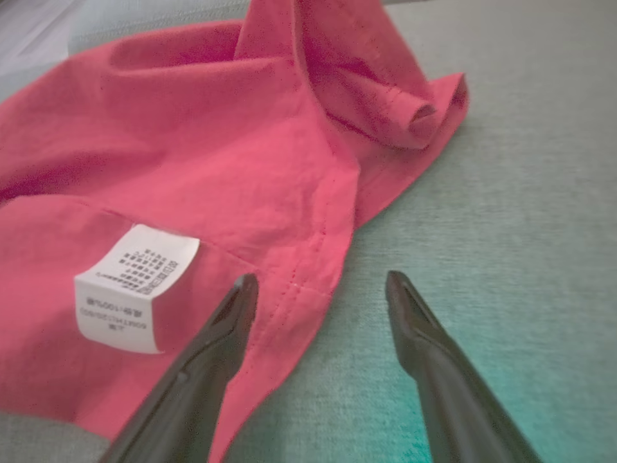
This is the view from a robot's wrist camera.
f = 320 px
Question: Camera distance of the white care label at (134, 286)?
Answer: 10.0 cm

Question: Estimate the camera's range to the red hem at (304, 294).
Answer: 11.3 cm

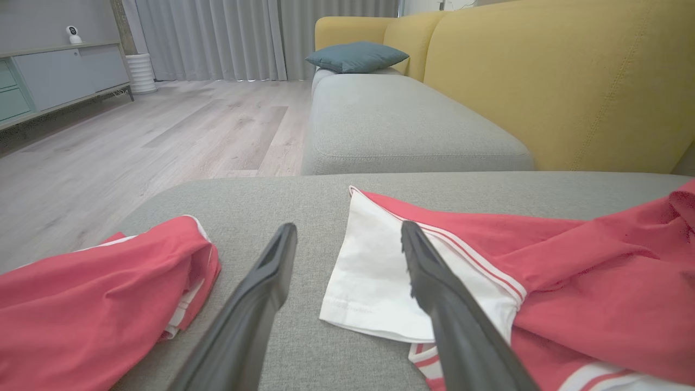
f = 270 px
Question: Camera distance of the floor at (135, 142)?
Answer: 152.8 cm

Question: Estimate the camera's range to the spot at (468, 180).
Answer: 40.8 cm

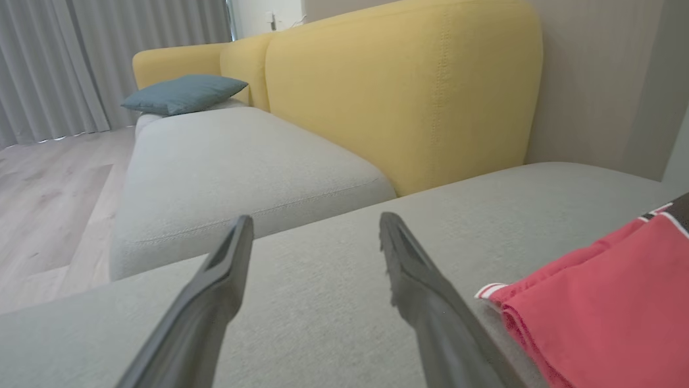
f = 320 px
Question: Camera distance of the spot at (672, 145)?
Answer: 69.1 cm

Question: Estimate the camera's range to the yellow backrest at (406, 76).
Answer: 65.1 cm

